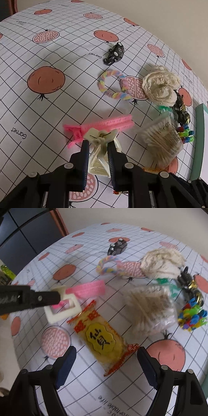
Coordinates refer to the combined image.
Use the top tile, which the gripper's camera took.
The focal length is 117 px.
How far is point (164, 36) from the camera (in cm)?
35.4
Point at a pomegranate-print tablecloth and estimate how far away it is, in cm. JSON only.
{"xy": [21, 97], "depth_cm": 17.2}
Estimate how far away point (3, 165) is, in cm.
12.8
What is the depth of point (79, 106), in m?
0.191
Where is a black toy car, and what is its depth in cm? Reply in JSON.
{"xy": [114, 54], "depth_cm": 20.7}
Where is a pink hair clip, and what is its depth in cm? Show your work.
Pixel: (103, 125)
Edges: (72, 134), (131, 115)
Apparent span = √((131 - 72)² + (134 - 115)²) = 62 px
Actual span ≈ 9.6 cm
Distance = focal length × actual span / apparent span = 117 × 9.6 / 62 = 18.1 cm
